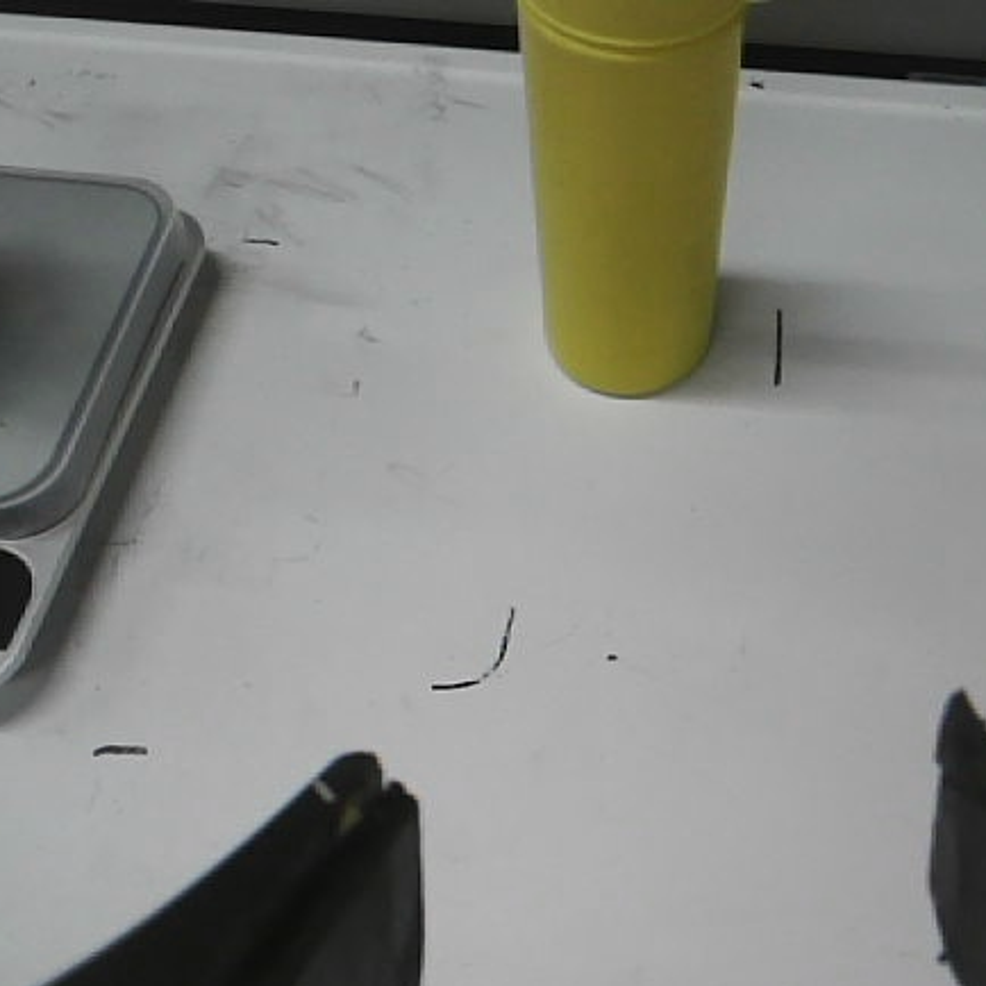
Looking through the camera, the bottle at [632, 80] is about 286 mm away.
Relative to the jaws and in their own frame, the scale at [87, 262] is 198 mm left, 17 mm up and 295 mm forward.
In image space, the end effector points at the bottle at [632, 80] after moving up.
